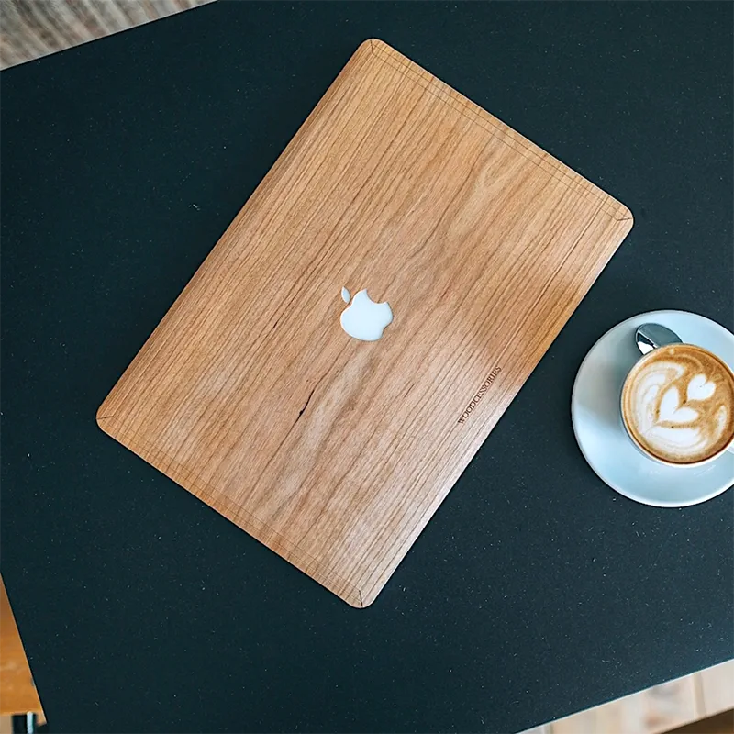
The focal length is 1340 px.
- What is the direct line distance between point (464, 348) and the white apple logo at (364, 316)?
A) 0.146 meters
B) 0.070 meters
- B) 0.070 meters
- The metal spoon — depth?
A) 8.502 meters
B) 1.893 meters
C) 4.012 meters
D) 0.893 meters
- D) 0.893 meters
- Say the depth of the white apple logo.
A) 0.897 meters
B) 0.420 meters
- A) 0.897 meters
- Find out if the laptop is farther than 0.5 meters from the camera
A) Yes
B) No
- A) Yes
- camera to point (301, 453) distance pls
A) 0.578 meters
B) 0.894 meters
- B) 0.894 meters
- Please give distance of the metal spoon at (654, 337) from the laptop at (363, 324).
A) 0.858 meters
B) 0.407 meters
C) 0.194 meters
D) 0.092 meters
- C) 0.194 meters
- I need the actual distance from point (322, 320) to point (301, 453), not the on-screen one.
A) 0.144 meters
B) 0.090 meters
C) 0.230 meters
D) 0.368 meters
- B) 0.090 meters
